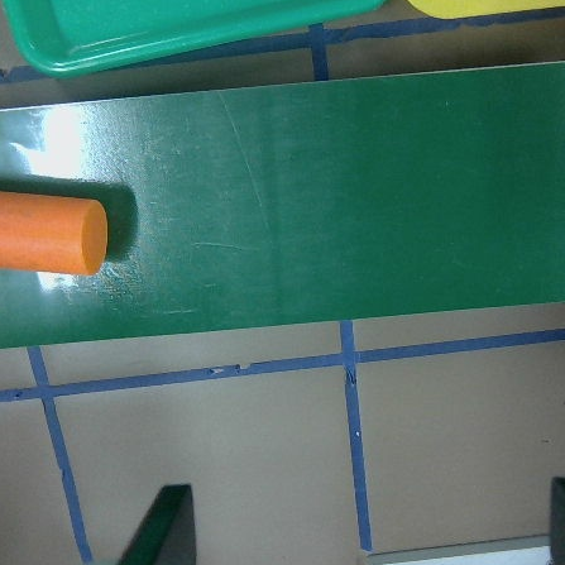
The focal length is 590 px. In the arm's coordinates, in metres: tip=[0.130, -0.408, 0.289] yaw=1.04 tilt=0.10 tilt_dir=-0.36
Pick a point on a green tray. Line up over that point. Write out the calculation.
Green tray: pixel (76, 27)
Spot straight below the gripper: (337, 299)
Offset right in the image ≈ -0.172 m
Offset up in the image ≈ 0.180 m
Image right, in the arm's axes = (cos(yaw), sin(yaw)) = (cos(1.04), sin(1.04)) = (0.506, 0.862)
Image up, in the arm's axes = (-sin(yaw), cos(yaw)) = (-0.862, 0.506)
Move = offset right × image right + offset up × image up = -0.172 × (0.506, 0.862) + 0.180 × (-0.862, 0.506) = (-0.242, -0.057) m
New position = tip + move = (0.130, -0.408) + (-0.242, -0.057) = (-0.112, -0.465) m
Length of the move = √((-0.242)² + (-0.057)²) = 0.249 m
Already lined up (within 0.02 m)? 0.249 ≥ 0.02, so no
